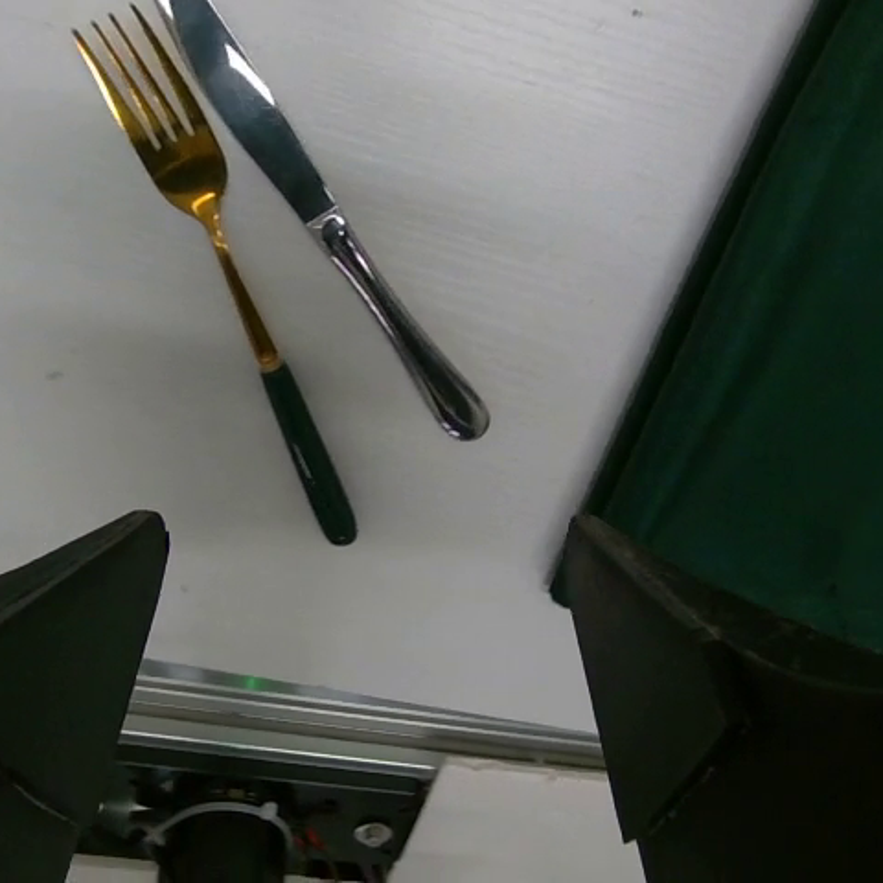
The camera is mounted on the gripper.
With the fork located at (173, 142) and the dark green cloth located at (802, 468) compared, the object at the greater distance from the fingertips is the dark green cloth.
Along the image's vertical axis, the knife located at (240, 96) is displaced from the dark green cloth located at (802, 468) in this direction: up.
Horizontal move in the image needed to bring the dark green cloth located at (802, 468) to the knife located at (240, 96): left.
